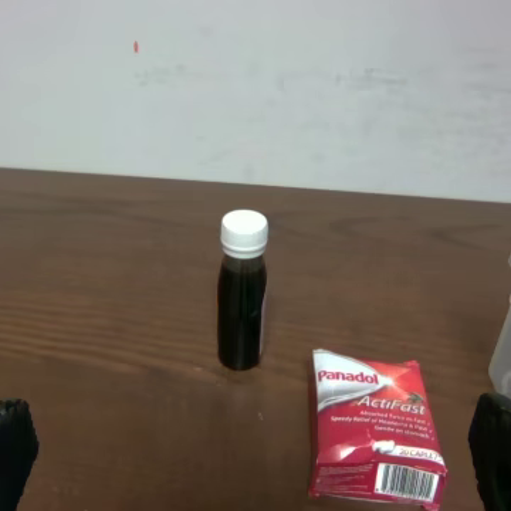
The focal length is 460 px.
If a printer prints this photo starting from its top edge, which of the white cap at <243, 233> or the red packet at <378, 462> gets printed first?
the white cap
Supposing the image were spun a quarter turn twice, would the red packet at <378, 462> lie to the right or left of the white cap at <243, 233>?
left
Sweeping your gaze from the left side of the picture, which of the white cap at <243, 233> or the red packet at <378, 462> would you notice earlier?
the white cap
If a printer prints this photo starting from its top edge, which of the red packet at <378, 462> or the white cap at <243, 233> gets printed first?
the white cap
